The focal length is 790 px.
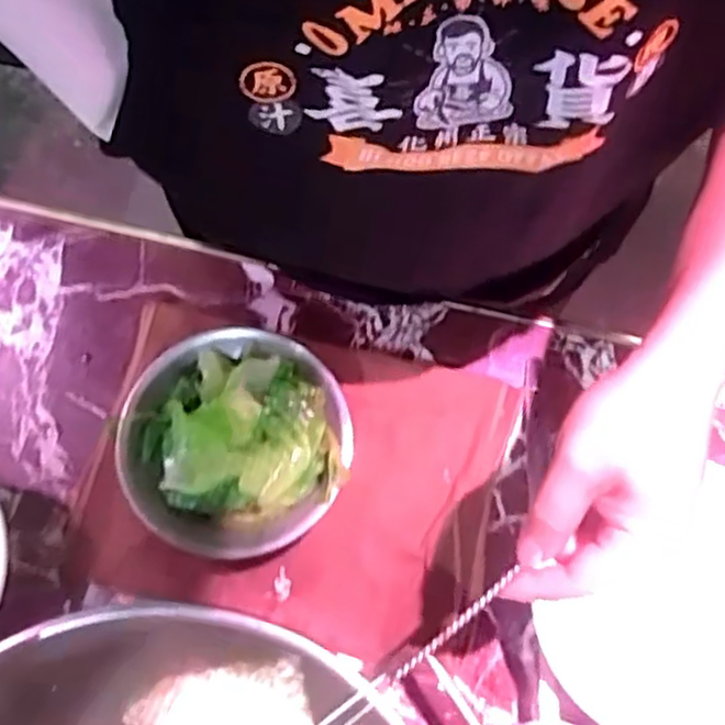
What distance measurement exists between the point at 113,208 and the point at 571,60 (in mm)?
1572

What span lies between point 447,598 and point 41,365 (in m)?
0.345

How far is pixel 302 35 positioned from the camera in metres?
0.273

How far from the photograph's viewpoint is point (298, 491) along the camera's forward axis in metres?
0.541

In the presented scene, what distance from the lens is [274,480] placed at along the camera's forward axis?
526 millimetres

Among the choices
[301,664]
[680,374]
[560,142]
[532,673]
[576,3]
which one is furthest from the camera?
[301,664]

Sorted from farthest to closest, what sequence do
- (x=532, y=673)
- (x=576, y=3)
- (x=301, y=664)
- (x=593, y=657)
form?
(x=301, y=664), (x=532, y=673), (x=593, y=657), (x=576, y=3)

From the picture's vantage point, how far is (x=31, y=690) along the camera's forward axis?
1.865 feet

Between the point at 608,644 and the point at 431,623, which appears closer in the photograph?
the point at 608,644

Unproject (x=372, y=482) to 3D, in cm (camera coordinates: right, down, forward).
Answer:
(0.8, 8.7, 57.7)

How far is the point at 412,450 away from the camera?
0.581 metres

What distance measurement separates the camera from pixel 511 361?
0.600 m

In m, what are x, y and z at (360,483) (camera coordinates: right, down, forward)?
(0.000, 0.087, 0.576)

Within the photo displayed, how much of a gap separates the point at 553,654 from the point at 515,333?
23.9 cm

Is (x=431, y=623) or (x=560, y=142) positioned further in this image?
(x=431, y=623)

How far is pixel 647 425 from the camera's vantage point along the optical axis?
13.93 inches

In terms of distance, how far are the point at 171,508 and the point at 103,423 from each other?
97 mm

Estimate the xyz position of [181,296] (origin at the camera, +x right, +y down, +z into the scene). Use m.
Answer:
(-0.140, -0.052, 0.625)

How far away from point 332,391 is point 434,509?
4.41 inches

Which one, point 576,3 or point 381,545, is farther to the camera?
point 381,545

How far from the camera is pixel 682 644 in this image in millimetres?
483

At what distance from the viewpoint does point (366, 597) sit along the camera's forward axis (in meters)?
0.552

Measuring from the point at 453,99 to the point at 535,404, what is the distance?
316 mm
